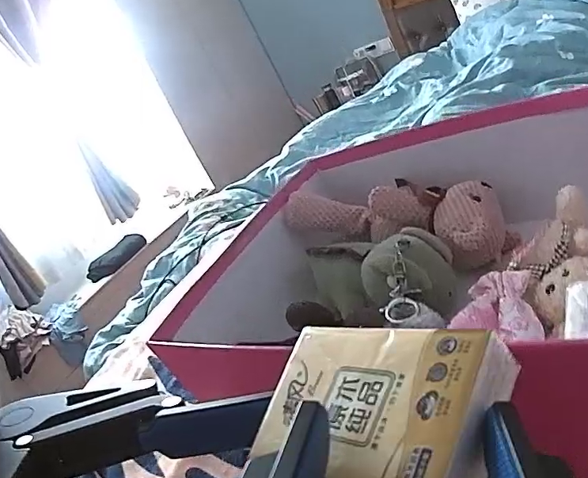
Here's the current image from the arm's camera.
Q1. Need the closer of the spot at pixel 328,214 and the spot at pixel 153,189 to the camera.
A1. spot at pixel 328,214

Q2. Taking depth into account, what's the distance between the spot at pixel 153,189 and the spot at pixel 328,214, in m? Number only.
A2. 2.40

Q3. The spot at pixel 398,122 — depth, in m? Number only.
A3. 1.34

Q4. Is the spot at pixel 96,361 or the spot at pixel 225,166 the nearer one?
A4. spot at pixel 96,361

